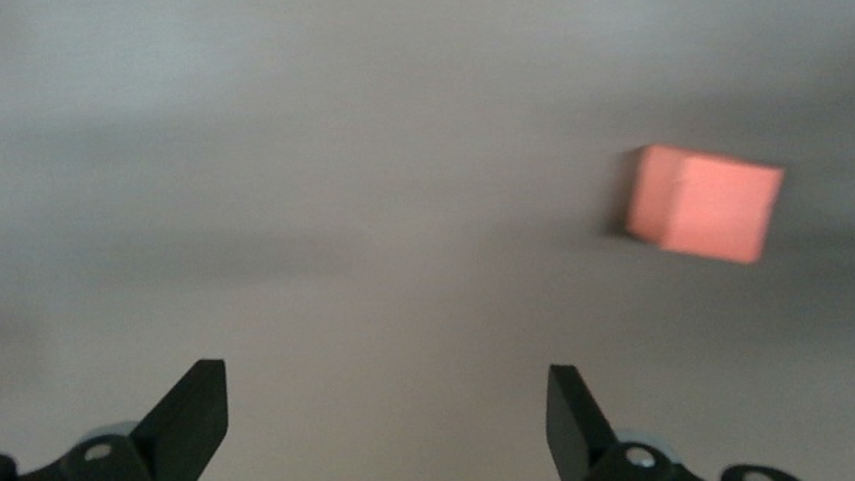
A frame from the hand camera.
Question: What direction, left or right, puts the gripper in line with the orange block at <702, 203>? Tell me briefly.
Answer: Right, as far as I can tell.

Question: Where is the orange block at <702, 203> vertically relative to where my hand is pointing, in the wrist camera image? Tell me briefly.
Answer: Estimate: 39 millimetres up.

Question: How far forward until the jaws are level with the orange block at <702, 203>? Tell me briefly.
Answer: Approximately 170 millimetres.

